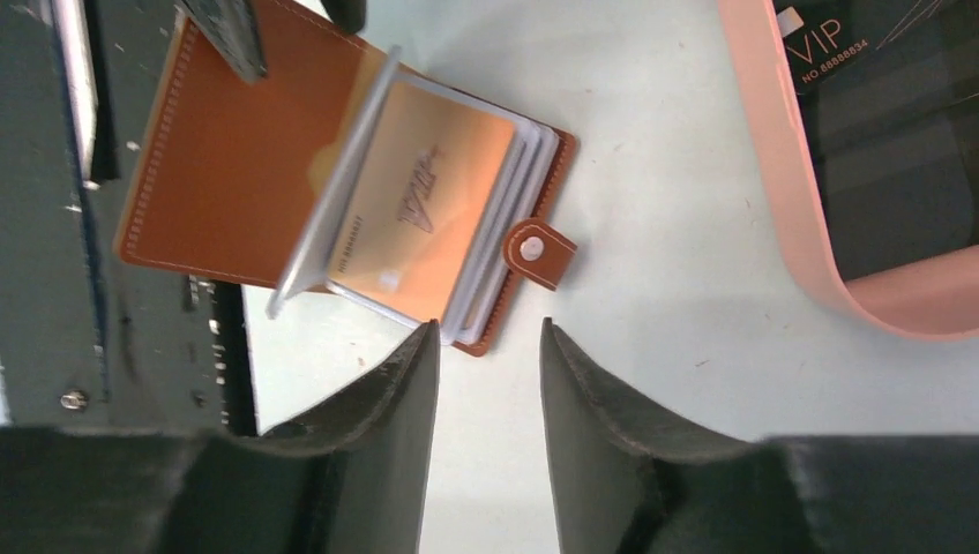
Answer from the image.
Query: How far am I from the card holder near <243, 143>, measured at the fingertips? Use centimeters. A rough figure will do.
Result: Something like 11cm.
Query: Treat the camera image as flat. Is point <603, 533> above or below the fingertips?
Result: Point <603, 533> appears below the fingertips in the camera image.
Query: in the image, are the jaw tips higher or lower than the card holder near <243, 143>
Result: The jaw tips are lower in the image.
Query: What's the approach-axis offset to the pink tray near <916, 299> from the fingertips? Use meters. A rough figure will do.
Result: Approximately 0.03m.
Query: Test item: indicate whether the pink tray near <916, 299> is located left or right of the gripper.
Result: Going by the photo, right.
